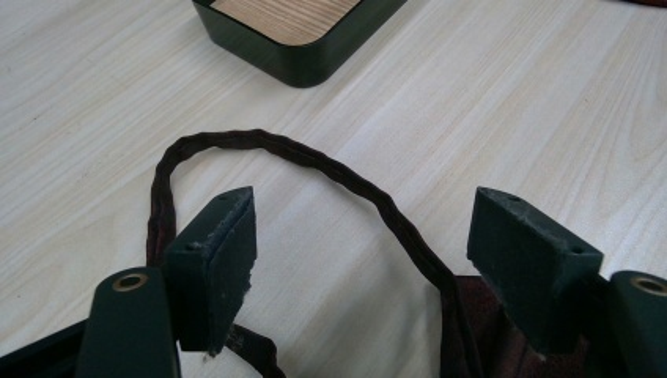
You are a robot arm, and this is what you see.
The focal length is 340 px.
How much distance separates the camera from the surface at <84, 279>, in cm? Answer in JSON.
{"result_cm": 15.4}

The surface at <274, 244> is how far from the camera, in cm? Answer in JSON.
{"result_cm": 15.8}

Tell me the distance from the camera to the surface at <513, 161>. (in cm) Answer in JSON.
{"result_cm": 17.2}

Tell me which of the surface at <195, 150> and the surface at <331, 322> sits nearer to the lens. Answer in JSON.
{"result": "surface at <331, 322>"}

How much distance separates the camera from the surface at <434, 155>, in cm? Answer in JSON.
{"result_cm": 17.5}

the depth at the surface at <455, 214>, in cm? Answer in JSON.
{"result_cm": 16.1}

